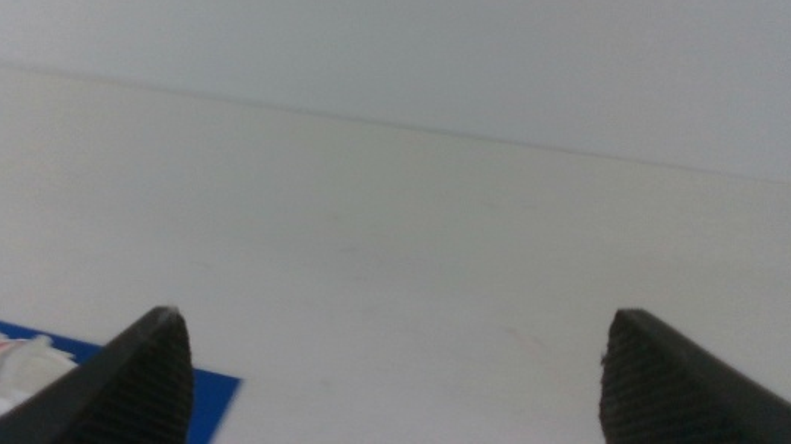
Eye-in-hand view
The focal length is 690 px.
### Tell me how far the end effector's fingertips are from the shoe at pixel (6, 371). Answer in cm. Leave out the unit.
33.2

